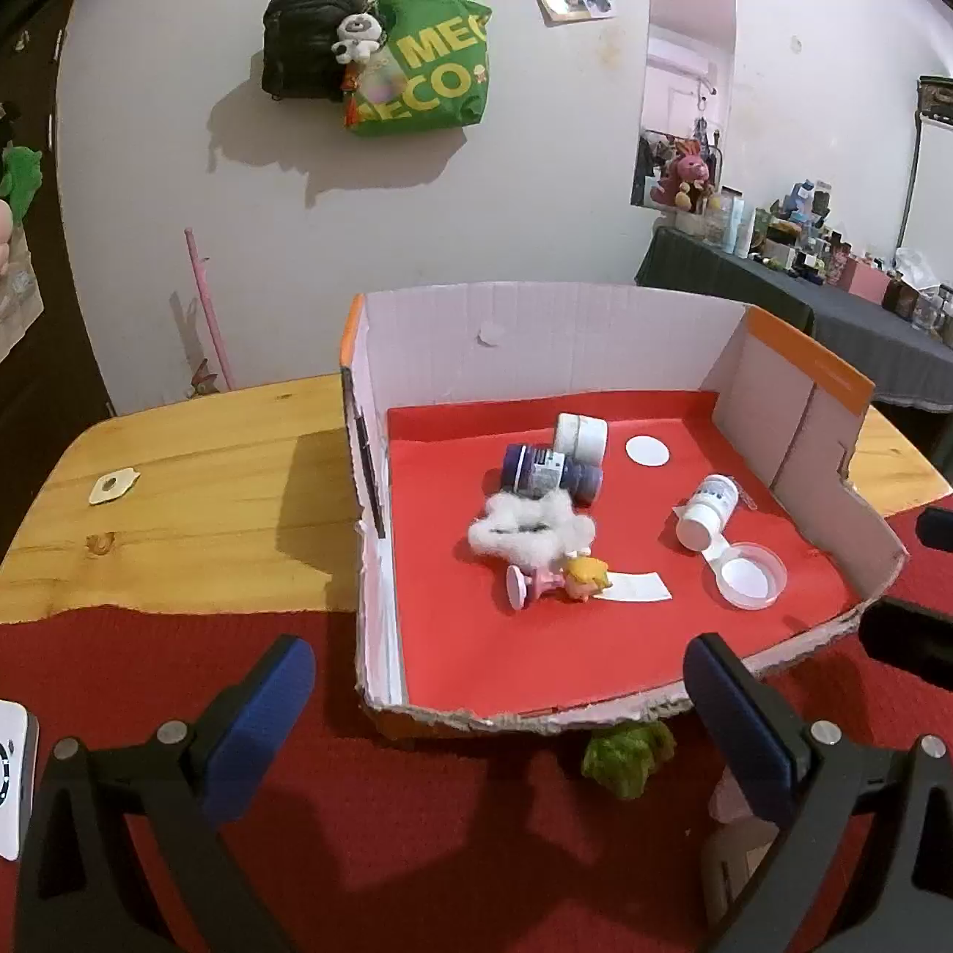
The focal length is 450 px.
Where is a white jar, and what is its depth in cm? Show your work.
Position in the image: (580, 437)
Endpoints: (555, 432), (606, 445)
Apparent span = √((606 - 555)² + (445 - 432)²) = 53 px
True span ≈ 3.2 cm
Depth = focal length × true span / apparent span = 450 × 3.2 / 53 = 27.2 cm
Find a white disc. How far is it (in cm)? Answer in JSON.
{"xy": [646, 449], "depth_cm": 31.0}
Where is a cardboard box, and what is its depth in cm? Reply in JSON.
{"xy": [549, 352], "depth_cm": 28.4}
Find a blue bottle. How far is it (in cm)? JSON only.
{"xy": [542, 470], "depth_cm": 25.2}
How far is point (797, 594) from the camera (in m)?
0.212
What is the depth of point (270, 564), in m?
0.232
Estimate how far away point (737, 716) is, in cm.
7.4
